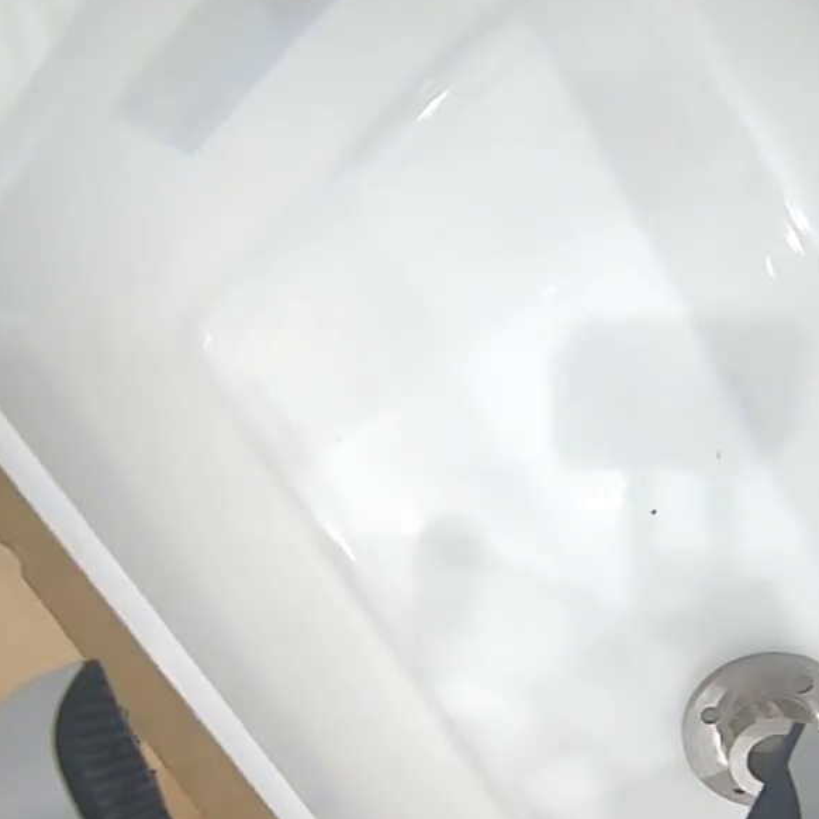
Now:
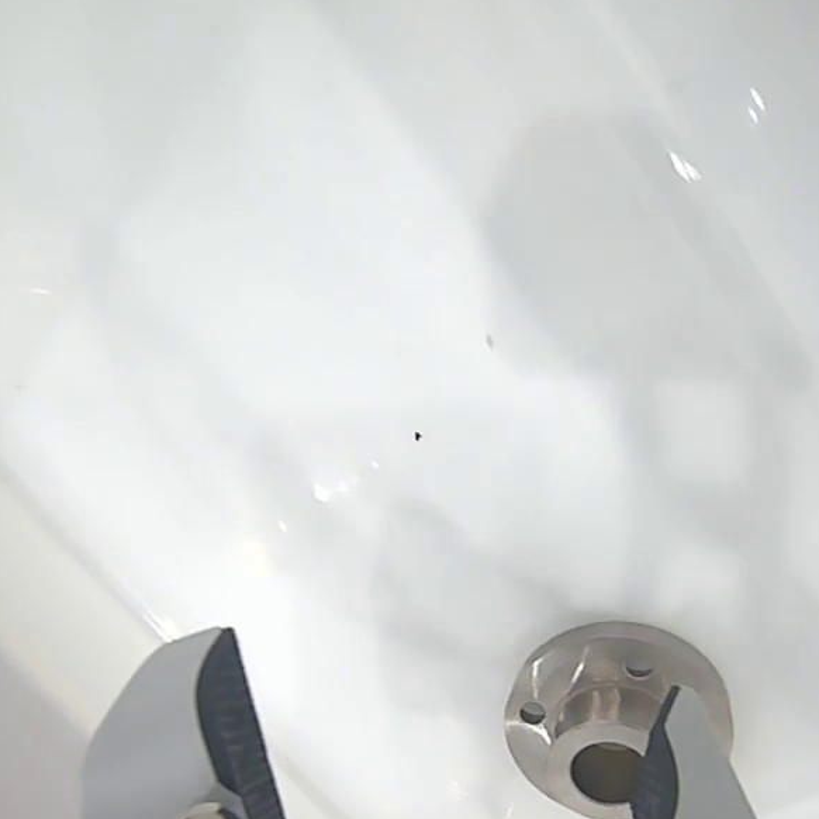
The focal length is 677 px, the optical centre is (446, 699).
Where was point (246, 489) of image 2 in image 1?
[510, 530]
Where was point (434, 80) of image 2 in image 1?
[723, 285]
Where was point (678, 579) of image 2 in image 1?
out of view
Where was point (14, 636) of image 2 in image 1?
[255, 628]
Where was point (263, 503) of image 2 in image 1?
[521, 541]
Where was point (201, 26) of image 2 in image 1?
[568, 221]
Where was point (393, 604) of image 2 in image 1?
[606, 627]
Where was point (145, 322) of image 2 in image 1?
[465, 403]
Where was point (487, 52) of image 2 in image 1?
[763, 275]
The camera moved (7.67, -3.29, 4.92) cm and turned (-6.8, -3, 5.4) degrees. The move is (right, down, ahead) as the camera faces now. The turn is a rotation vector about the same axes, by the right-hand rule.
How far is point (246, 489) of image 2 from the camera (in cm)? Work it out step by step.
In image 1: (510, 530)
Lens distortion: small
Without the rotation = (510, 530) rotated by (6.8, 3, -5.4) degrees = (528, 433)
Shift in x = 528 - 246 = 282 px
Pixels from centre = 528 - 446 = 82 px
Depth = (focal length × move right - pixels from centre × move ahead) / shift = (677 × 7.67 - 82 × 4.92) / 282 = (5192.59 - 403.44) / 282 = 4789.15 / 282 = 17.0 cm
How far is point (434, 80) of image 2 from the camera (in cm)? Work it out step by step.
In image 1: (723, 285)
Lens distortion: too large to triangulate
Estimated depth ≈ 11.5 cm
